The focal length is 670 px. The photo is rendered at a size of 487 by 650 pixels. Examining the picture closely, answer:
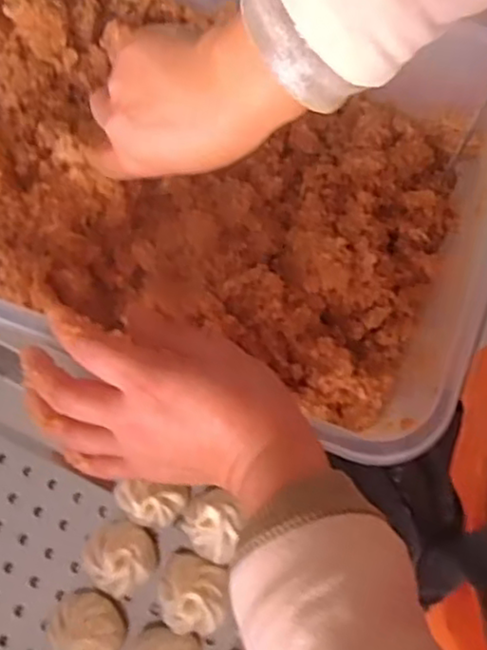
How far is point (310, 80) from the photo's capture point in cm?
27.6

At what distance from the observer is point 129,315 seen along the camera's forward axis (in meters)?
0.34

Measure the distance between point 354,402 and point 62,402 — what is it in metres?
0.18

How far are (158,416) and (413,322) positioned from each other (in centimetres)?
20.0

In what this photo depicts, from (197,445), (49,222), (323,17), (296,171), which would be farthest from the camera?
(296,171)

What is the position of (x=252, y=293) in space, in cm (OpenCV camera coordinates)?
(0.5, -2.1, 42.7)

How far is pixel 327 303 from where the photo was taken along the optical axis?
0.43 metres

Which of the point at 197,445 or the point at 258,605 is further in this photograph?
the point at 197,445

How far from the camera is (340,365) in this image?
411 millimetres

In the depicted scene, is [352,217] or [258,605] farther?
[352,217]

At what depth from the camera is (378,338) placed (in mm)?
441

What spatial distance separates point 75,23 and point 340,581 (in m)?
0.39

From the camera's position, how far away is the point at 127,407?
31.9 cm

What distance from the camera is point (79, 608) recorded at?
367mm

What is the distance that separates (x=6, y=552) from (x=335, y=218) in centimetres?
28.9

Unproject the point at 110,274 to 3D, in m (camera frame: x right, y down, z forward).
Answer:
(-0.086, -0.034, 0.432)

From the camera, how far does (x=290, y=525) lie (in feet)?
0.91

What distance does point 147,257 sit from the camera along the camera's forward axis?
1.408ft

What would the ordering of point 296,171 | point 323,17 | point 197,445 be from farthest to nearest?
1. point 296,171
2. point 197,445
3. point 323,17

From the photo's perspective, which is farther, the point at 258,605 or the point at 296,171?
the point at 296,171

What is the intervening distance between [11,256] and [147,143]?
0.376ft

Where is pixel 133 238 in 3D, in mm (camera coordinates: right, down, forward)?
(-71, -56, 429)

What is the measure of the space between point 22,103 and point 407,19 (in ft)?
0.90
